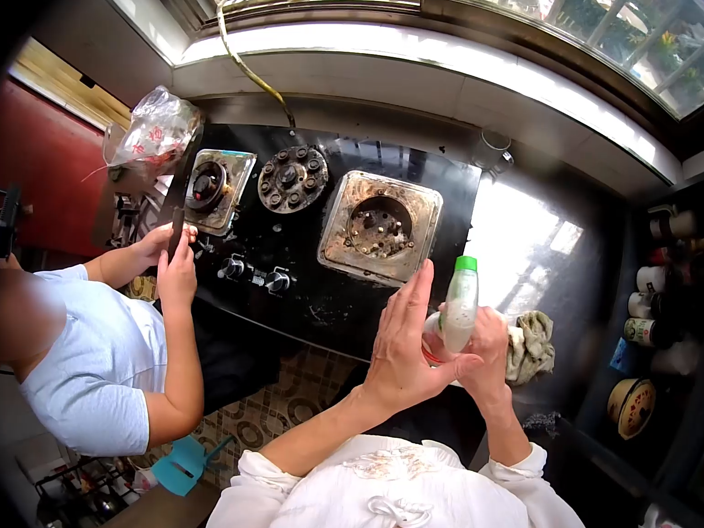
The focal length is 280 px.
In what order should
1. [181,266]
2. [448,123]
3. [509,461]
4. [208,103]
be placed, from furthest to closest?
[208,103] > [448,123] > [181,266] > [509,461]

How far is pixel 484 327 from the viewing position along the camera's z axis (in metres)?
0.29

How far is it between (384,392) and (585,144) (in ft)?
2.10

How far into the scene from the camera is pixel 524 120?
46.9 centimetres

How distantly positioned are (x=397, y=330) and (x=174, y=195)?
668mm

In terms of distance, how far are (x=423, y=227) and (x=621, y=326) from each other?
544 millimetres

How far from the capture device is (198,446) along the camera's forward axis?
1.17 meters

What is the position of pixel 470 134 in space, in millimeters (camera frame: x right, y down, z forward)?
(277, -322, 592)

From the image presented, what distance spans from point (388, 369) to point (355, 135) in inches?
24.07

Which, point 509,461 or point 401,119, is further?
point 401,119

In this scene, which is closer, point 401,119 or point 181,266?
point 181,266

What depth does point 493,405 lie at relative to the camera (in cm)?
27.7

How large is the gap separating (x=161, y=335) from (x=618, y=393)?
1006 mm

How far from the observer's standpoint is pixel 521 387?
0.53 meters

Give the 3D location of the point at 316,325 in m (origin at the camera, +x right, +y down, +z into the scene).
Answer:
(-0.069, 0.115, 0.524)

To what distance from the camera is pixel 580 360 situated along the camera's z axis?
1.768ft

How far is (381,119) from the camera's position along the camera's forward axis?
26.56 inches

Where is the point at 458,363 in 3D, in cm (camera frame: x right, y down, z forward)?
(10.0, 9.5, 24.3)

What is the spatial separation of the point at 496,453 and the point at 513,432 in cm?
5.2

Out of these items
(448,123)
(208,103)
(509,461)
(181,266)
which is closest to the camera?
(509,461)

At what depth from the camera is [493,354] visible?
27.6 centimetres

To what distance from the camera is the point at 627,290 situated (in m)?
0.43
